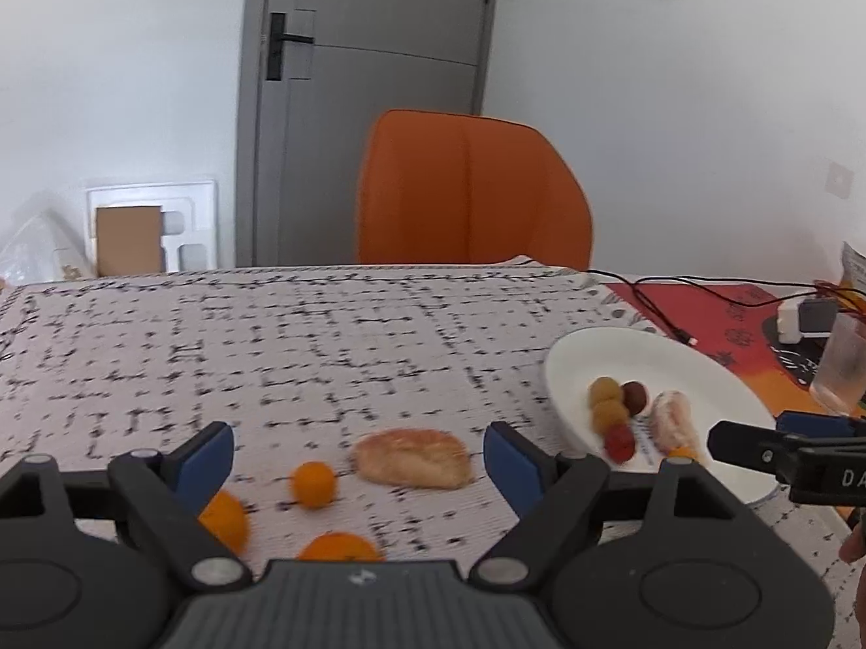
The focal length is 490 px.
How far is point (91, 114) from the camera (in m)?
1.335
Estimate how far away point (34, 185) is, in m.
1.373
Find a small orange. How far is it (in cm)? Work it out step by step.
Position in the image: (313, 483)
Endpoints: (290, 485), (336, 485)
Apparent span = 336 - 290 = 46 px
Physical span ≈ 2.4 cm
Depth = focal length · physical span / apparent span = 490 · 2.4 / 46 = 25.6 cm
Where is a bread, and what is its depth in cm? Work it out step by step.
Position in the image: (396, 456)
Endpoints: (352, 455), (469, 460)
Apparent span = √((469 - 352)² + (460 - 455)²) = 117 px
Physical span ≈ 6.7 cm
Depth = focal length · physical span / apparent span = 490 · 6.7 / 117 = 28.1 cm
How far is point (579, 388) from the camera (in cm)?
33.3
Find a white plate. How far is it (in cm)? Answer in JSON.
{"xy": [650, 360], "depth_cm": 36.0}
